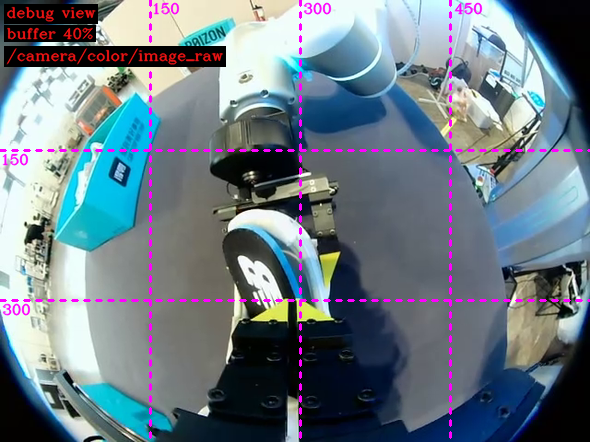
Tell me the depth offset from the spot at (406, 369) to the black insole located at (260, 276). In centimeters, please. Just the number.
-4.2

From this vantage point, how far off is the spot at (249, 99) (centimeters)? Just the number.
16.7

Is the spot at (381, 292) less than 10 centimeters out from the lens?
no

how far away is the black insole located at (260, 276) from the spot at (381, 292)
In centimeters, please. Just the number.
15.9

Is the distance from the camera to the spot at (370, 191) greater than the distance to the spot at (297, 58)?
yes

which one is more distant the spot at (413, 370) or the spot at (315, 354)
spot at (413, 370)

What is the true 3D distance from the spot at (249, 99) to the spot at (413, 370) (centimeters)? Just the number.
37.4

